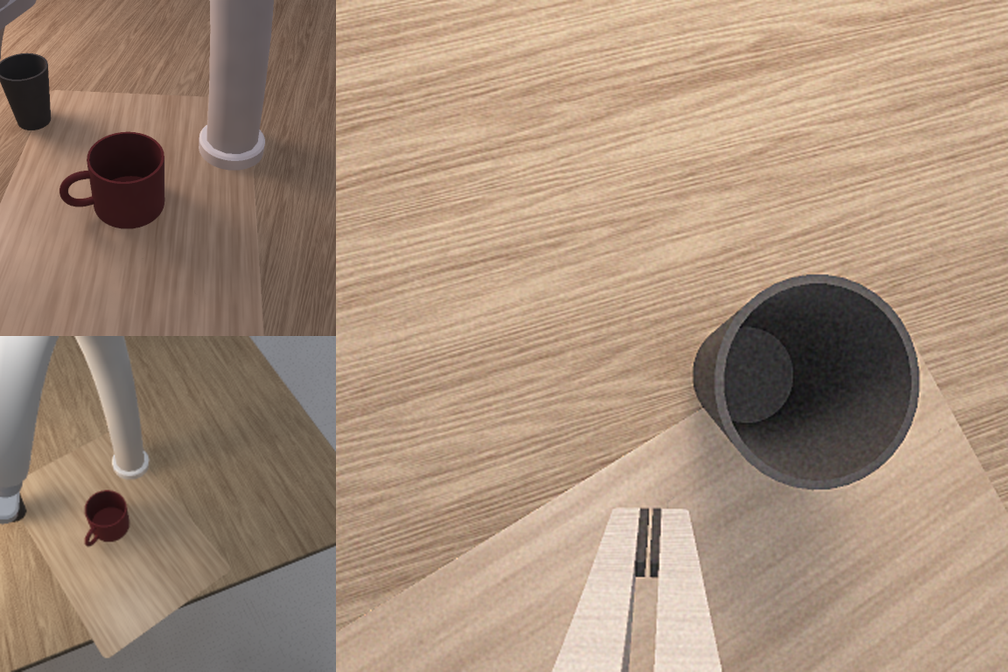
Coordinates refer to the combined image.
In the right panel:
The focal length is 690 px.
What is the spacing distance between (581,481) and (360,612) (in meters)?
0.10

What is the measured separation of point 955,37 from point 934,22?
1.3 cm

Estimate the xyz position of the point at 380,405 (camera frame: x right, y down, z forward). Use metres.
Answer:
(-0.122, 0.029, 0.291)

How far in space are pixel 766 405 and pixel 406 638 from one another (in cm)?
18.2

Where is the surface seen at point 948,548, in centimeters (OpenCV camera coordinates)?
(13.1, 10.1, 32.9)

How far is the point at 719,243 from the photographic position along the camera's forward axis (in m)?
0.32

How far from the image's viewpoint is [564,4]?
308 mm

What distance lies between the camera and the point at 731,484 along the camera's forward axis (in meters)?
0.31

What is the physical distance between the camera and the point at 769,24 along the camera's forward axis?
323 mm

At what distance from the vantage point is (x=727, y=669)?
31.0 cm

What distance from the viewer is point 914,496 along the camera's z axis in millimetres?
327

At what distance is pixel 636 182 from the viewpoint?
311 mm

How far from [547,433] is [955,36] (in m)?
0.27

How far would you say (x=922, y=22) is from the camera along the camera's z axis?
13.22 inches

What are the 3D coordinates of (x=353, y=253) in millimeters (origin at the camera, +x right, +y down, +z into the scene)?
(-133, -35, 291)

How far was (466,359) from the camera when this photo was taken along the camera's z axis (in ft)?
0.97

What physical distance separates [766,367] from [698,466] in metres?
0.05
